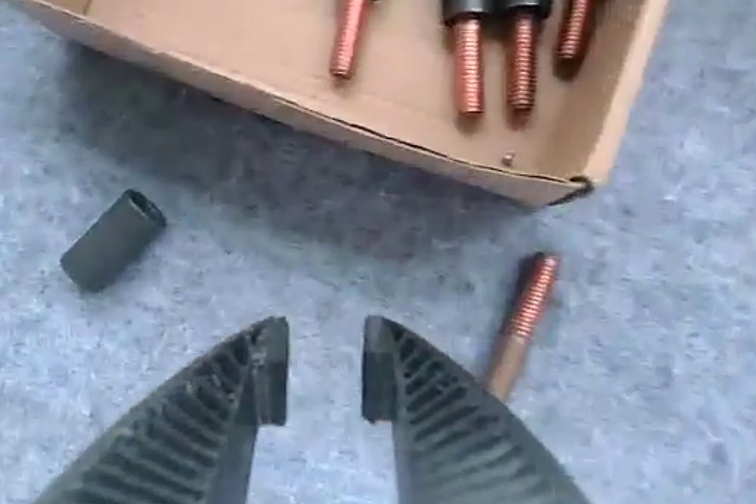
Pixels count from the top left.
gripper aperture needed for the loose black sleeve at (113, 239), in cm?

2.0 centimeters

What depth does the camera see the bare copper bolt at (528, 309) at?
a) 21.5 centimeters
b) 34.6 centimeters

a)

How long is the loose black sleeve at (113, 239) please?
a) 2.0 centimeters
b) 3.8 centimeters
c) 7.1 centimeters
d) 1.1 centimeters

b)

